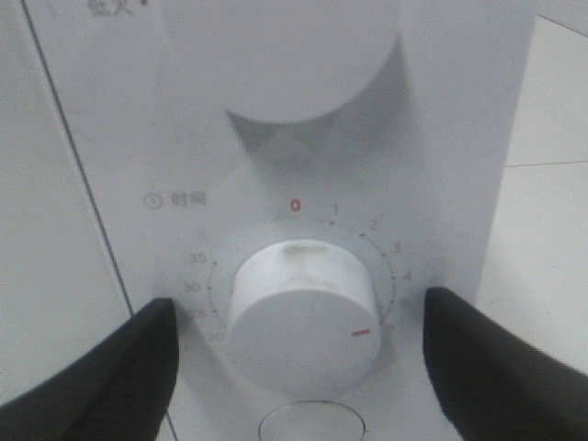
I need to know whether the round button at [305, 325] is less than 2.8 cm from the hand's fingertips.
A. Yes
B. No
A
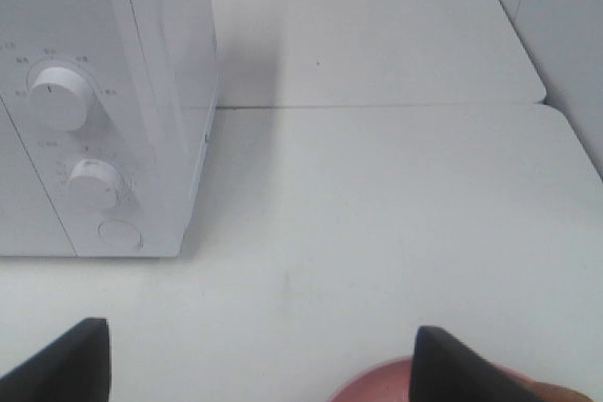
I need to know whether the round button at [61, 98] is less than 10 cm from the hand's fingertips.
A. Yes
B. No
B
